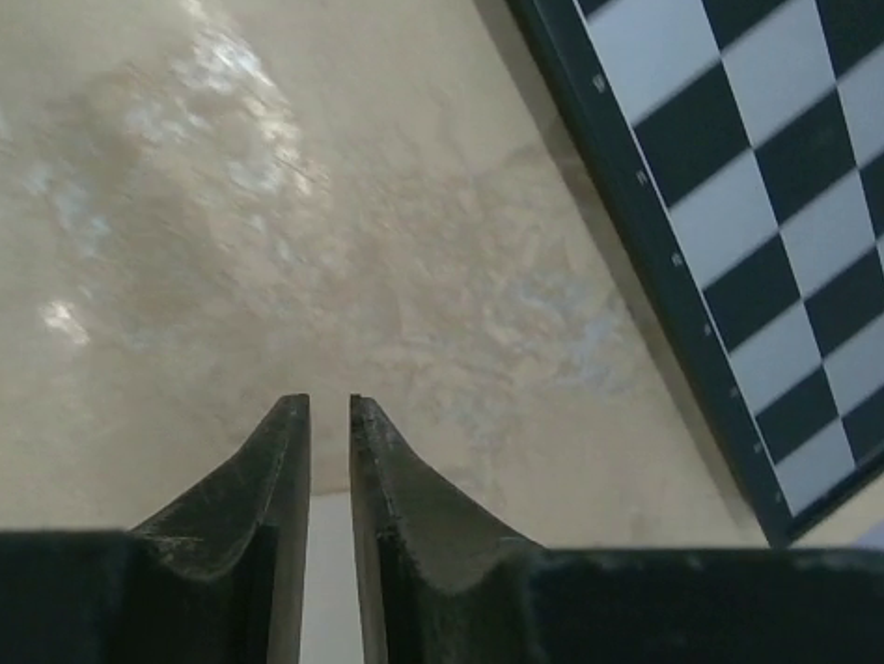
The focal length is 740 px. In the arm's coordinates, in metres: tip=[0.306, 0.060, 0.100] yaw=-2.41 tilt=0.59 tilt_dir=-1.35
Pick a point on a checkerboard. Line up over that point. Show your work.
Checkerboard: pixel (732, 105)
Where the gripper would land: (240, 278)
Gap right in the image ≈ 0.157 m
Gap up in the image ≈ 0.050 m
Image right, in the arm's axes = (cos(yaw), sin(yaw)) = (cos(-2.41), sin(-2.41)) = (-0.744, -0.668)
Image up, in the arm's axes = (-sin(yaw), cos(yaw)) = (0.668, -0.744)
Move = gap right * image right + gap up * image up = 0.157 * (-0.744, -0.668) + 0.050 * (0.668, -0.744) = (-0.083, -0.142) m
Goal = tip + move = (0.306, 0.060) + (-0.083, -0.142) = (0.223, -0.082) m
Length of the move = sqrt((-0.083)^2 + (-0.142)^2) = 0.164 m
Lined up before moving (within 0.02 m)? 0.164 >= 0.02, so no
